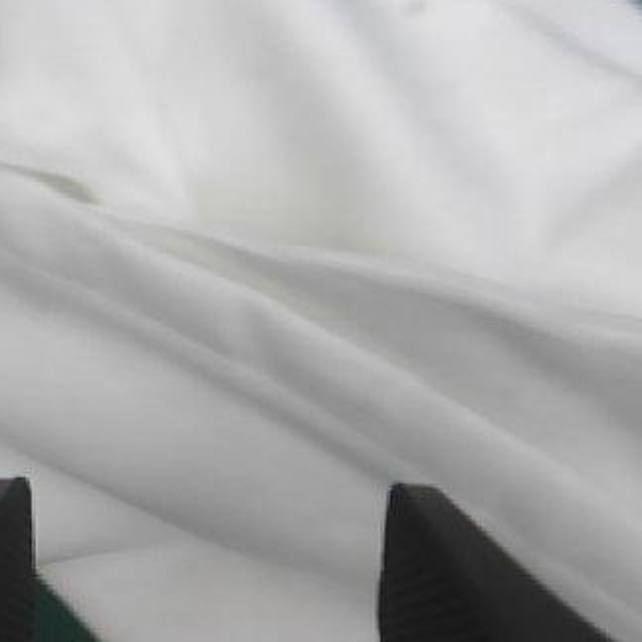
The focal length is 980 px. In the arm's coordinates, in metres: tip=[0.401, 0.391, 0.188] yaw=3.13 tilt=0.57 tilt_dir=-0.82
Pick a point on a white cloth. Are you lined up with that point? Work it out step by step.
White cloth: at (209, 201)
Spot straight below the gripper: (375, 469)
Offset right in the picture ≈ -0.038 m
Offset up in the picture ≈ 0.058 m
Picture right, in the arm's axes = (cos(yaw), sin(yaw)) = (cos(3.13), sin(3.13)) = (-1.000, 0.012)
Picture up, in the arm's axes = (-sin(yaw), cos(yaw)) = (-0.012, -1.000)
Move = offset right * picture right + offset up * picture up = -0.038 * (-1.000, 0.012) + 0.058 * (-0.012, -1.000) = (0.037, -0.058) m
Goal = tip + move = (0.401, 0.391) + (0.037, -0.058) = (0.438, 0.333) m
Distance to move = sqrt(0.037^2 + (-0.058)^2) = 0.069 m
Lined up (within 0.02 m)? 0.069 >= 0.02, so no
